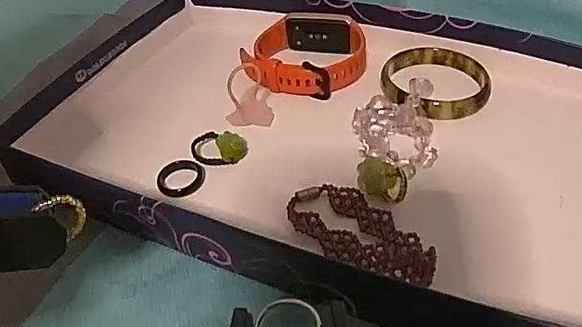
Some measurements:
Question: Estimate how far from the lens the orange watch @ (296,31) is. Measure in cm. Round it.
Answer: 30cm

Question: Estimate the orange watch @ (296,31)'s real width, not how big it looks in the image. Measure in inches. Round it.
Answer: 3in

